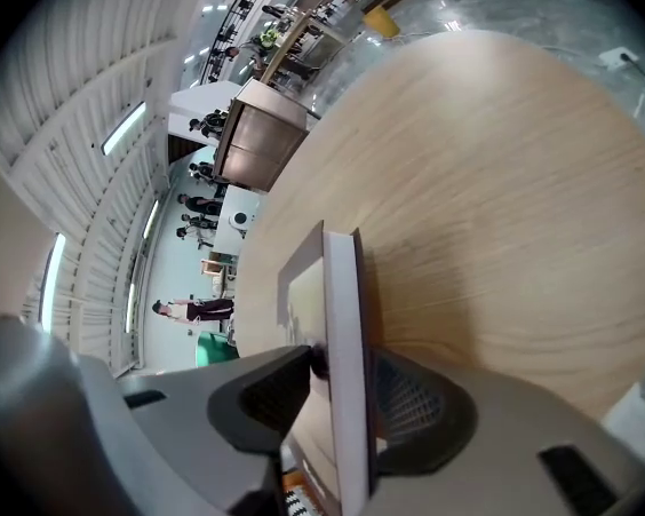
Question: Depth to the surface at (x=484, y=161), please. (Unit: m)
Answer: 0.072 m

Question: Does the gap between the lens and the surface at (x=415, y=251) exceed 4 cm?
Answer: Yes

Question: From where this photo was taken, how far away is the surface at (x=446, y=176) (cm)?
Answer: 9.4 cm

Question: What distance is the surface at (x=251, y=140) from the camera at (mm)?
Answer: 1067 mm

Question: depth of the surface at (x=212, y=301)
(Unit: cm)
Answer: 260.7 cm

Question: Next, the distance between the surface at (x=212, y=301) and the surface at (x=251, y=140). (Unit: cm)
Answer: 254.9 cm

